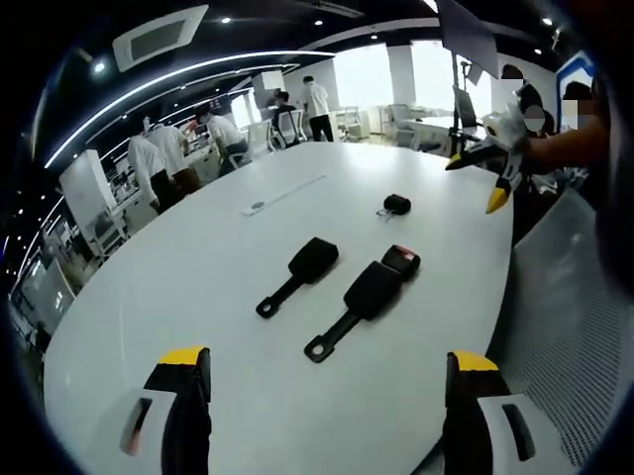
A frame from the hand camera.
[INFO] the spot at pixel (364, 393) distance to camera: 0.19 metres
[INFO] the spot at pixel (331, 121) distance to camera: 3.63 metres
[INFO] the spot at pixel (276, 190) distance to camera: 0.61 metres
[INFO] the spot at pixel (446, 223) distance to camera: 0.38 metres
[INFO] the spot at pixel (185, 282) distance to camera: 0.36 metres
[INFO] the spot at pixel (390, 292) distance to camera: 0.26 metres
